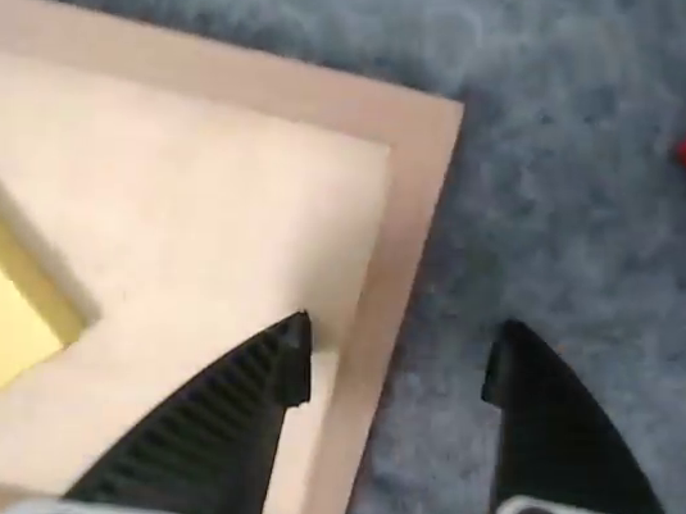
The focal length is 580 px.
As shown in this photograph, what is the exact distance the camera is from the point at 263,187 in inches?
4.71

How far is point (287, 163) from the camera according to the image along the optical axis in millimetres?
117

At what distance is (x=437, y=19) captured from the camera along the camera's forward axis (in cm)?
10.9

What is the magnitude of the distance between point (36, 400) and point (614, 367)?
0.436 ft

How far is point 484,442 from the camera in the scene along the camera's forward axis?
0.140m

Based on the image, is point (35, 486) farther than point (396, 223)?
Yes

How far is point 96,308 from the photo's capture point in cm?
13.0

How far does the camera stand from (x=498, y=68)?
0.367ft

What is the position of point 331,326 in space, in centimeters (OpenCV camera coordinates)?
(-0.3, 1.5, 12.8)

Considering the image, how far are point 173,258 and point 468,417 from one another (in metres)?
0.076

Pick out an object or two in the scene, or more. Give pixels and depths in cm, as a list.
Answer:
- tray (425, 177): 11.2 cm

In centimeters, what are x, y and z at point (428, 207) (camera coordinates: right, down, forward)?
(1.7, -1.0, 11.5)

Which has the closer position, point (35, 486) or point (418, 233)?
point (418, 233)

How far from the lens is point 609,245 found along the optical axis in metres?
0.123

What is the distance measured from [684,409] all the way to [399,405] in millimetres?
64

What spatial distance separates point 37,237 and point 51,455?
54 mm

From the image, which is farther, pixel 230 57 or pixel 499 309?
pixel 499 309

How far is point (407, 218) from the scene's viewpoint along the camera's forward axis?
0.116 metres
